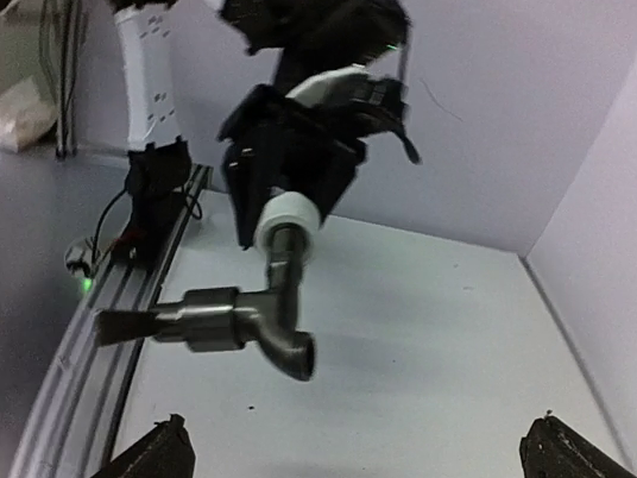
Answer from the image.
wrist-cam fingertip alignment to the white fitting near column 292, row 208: left: 4 cm and up: 0 cm
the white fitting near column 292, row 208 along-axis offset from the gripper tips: 16 cm
